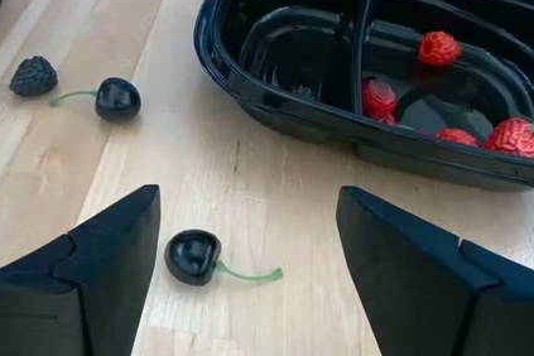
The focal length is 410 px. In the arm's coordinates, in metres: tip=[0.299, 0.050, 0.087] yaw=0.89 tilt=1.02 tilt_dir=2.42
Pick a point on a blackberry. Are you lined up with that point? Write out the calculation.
Blackberry: at (32, 76)
Spot straight below the gripper: (224, 307)
Offset right in the image: about -0.112 m
Offset up in the image: about 0.121 m
Image right, in the arm's axes = (cos(yaw), sin(yaw)) = (cos(0.89), sin(0.89)) = (0.629, 0.777)
Image up, in the arm's axes = (-sin(yaw), cos(yaw)) = (-0.777, 0.629)
Move = offset right * image right + offset up * image up = -0.112 * (0.629, 0.777) + 0.121 * (-0.777, 0.629) = (-0.164, -0.011) m
Goal = tip + move = (0.299, 0.050) + (-0.164, -0.011) = (0.135, 0.039) m
Distance to move = sqrt((-0.164)^2 + (-0.011)^2) = 0.164 m
Lined up (within 0.02 m)? 0.164 >= 0.02, so no
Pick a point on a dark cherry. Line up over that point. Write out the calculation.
Dark cherry: at (192, 255)
Spot straight below the gripper: (224, 307)
Offset right in the image: about -0.016 m
Offset up in the image: about 0.017 m
Image right, in the arm's axes = (cos(yaw), sin(yaw)) = (cos(0.89), sin(0.89)) = (0.629, 0.777)
Image up, in the arm's axes = (-sin(yaw), cos(yaw)) = (-0.777, 0.629)
Move = offset right * image right + offset up * image up = -0.016 * (0.629, 0.777) + 0.017 * (-0.777, 0.629) = (-0.023, -0.002) m
Goal = tip + move = (0.299, 0.050) + (-0.023, -0.002) = (0.276, 0.048) m
Distance to move = sqrt((-0.023)^2 + (-0.002)^2) = 0.023 m
Lined up before moving (within 0.02 m)? 0.023 >= 0.02, so no
